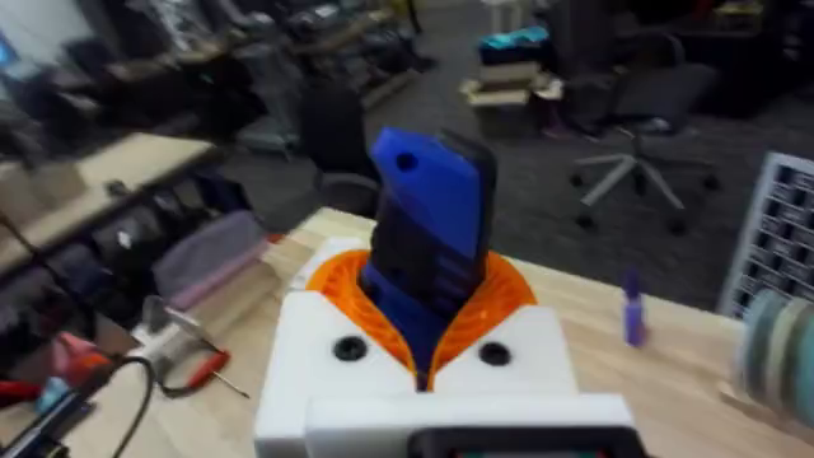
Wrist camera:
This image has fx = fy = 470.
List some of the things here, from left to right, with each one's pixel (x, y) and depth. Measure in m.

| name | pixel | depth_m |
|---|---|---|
| cardboard box | [26, 196] | 1.801 |
| black office chair | [60, 126] | 4.007 |
| black office chair | [90, 55] | 4.378 |
| red-handled screwdriver | [211, 368] | 0.770 |
| black office chair | [331, 113] | 1.884 |
| cardboard box | [504, 99] | 3.155 |
| purple glue bottle | [634, 318] | 0.587 |
| black office chair | [639, 83] | 2.063 |
| tape roll | [756, 356] | 0.459 |
| tape roll | [759, 302] | 0.485 |
| tape roll | [776, 367] | 0.446 |
| tape roll | [794, 354] | 0.440 |

